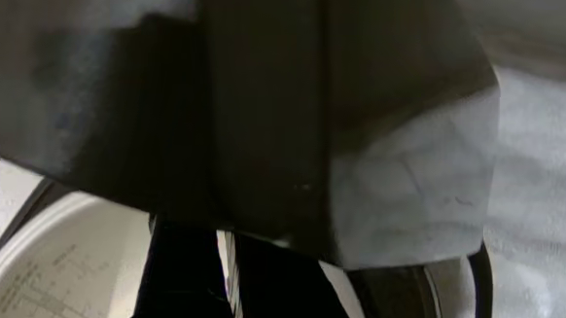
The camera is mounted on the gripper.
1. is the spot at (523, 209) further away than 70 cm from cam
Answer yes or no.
no
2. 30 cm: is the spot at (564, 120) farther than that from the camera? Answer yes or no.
yes
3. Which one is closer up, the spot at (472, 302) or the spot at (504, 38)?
the spot at (472, 302)
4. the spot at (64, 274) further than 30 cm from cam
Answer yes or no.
yes
